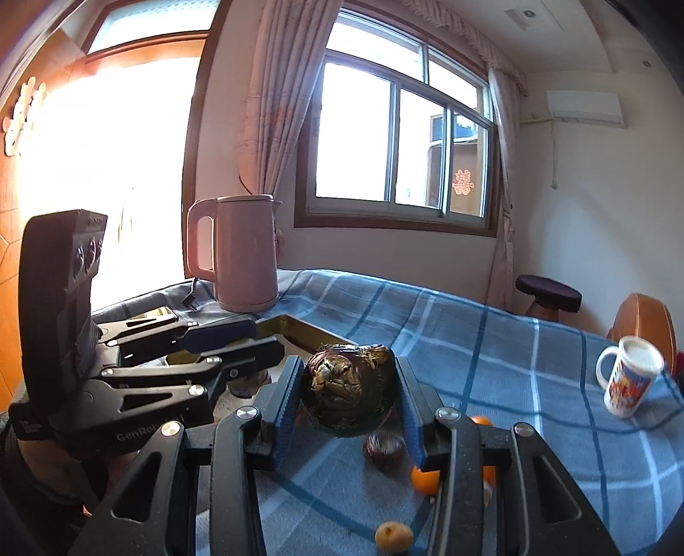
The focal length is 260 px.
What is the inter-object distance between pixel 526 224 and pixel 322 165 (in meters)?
1.999

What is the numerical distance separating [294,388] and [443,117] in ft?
7.002

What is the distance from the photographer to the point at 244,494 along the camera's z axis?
4.5cm

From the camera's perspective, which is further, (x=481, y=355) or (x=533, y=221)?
(x=533, y=221)

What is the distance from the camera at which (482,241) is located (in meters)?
2.016

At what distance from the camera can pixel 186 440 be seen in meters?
0.063

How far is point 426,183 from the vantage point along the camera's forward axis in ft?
5.550

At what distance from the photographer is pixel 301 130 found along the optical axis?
3.570 ft

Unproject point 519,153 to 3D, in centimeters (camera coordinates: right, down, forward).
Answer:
(171.4, -139.2, 188.3)

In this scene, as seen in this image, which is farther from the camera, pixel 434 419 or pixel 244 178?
pixel 244 178

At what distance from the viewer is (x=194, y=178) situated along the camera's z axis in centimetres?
94.5

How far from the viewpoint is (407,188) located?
1623mm

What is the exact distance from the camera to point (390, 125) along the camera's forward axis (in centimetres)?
137.4

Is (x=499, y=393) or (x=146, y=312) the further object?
(x=146, y=312)

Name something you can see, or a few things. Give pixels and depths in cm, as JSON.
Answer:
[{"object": "dark fruit", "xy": [349, 396], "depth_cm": 9.4}]

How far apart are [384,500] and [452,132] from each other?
2.111 m

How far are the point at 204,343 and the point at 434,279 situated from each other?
185.5cm

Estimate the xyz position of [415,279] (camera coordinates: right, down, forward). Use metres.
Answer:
(0.482, -0.101, 1.749)
